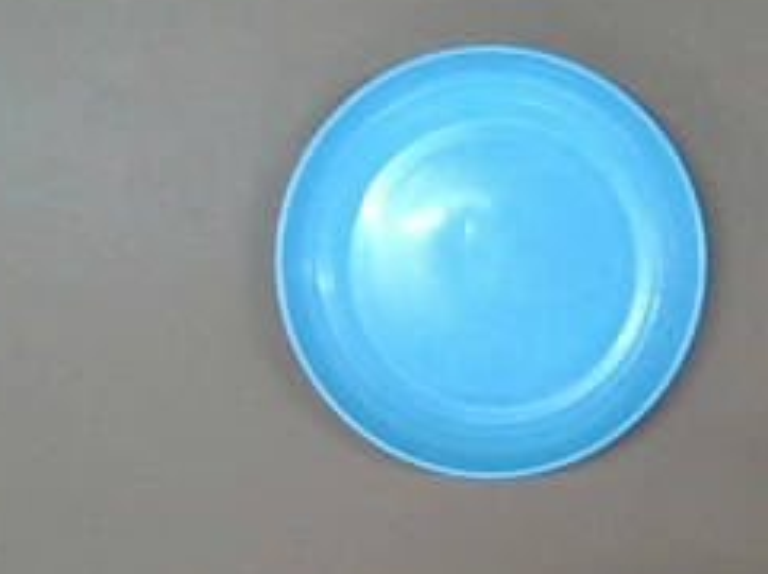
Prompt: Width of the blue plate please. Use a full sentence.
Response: Edge to edge, the blue plate spans 19.9 centimetres.

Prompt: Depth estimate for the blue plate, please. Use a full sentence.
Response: By my estimate, the blue plate is 58.9 centimetres from the camera.

